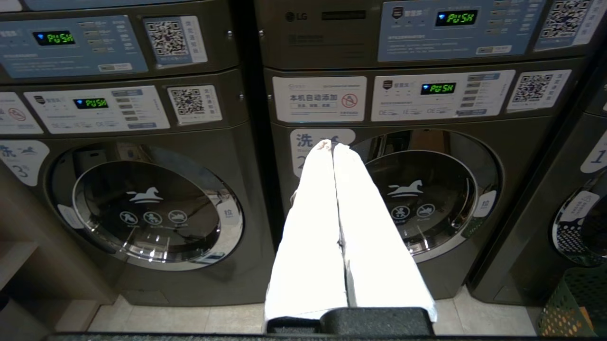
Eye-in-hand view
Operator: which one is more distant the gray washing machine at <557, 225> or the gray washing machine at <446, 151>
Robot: The gray washing machine at <557, 225> is deeper.
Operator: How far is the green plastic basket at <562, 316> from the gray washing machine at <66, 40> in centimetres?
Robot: Approximately 150 cm.
